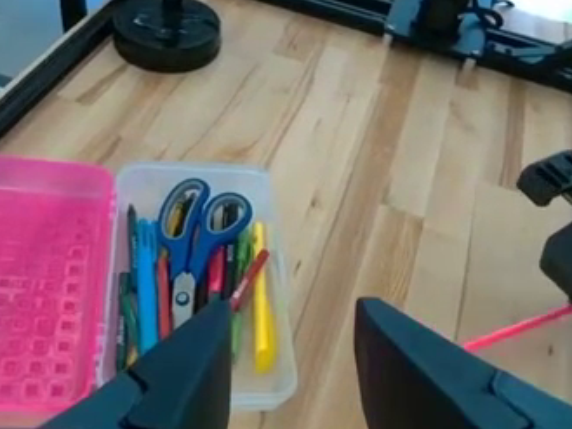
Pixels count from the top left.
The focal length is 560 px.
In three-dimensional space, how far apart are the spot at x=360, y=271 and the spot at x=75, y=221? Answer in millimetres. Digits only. 248
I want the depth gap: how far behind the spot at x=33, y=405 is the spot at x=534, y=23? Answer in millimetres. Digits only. 465
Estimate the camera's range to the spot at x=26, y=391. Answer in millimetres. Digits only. 366
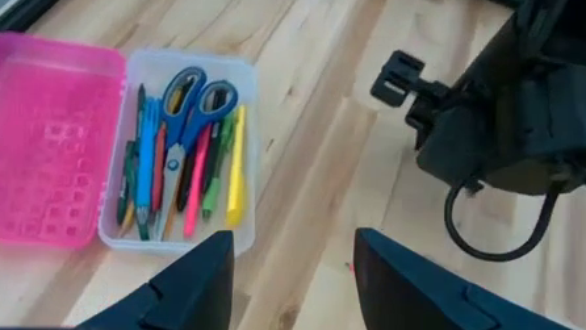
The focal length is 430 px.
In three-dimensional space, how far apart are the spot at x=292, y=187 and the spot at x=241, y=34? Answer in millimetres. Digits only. 216
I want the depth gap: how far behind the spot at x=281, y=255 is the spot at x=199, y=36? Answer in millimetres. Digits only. 113
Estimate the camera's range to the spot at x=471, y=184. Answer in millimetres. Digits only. 362
